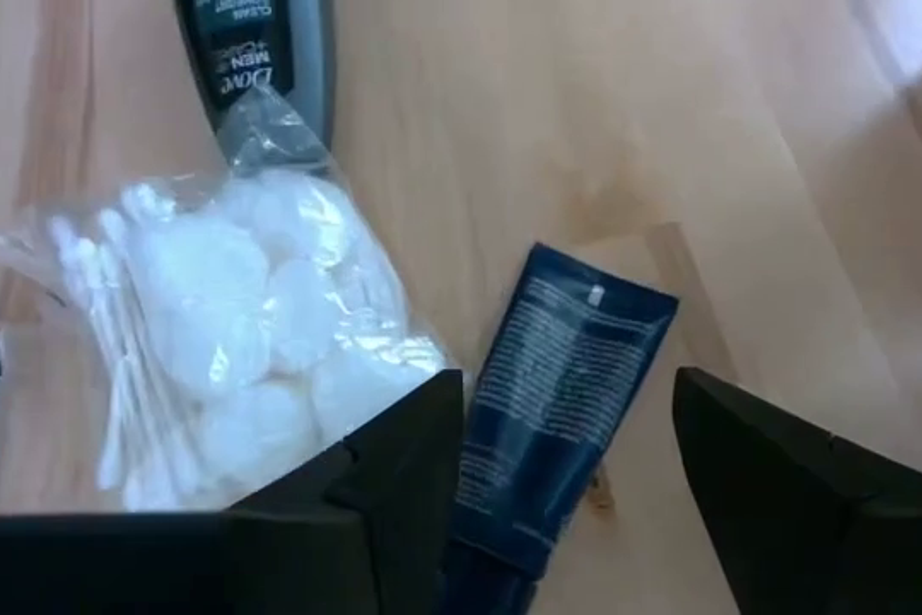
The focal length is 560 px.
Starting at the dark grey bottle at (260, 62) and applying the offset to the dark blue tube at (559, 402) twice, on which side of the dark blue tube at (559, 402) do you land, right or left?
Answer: Right.
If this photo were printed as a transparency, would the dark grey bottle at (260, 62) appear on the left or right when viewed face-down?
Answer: Right.
